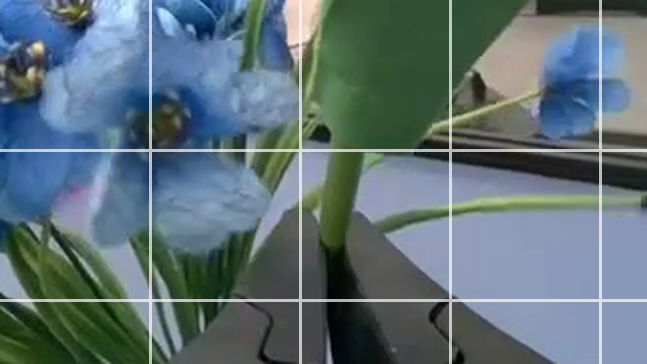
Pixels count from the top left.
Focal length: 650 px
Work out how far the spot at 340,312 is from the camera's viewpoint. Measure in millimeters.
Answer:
89
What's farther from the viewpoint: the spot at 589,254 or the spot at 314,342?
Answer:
spot at 589,254
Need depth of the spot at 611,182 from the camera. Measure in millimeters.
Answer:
472
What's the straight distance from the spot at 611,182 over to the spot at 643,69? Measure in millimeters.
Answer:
1886
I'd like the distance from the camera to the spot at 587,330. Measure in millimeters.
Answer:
379
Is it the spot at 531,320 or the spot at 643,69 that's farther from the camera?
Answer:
spot at 643,69
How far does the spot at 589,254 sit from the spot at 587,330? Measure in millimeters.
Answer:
63
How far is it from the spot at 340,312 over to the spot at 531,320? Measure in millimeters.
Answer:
330
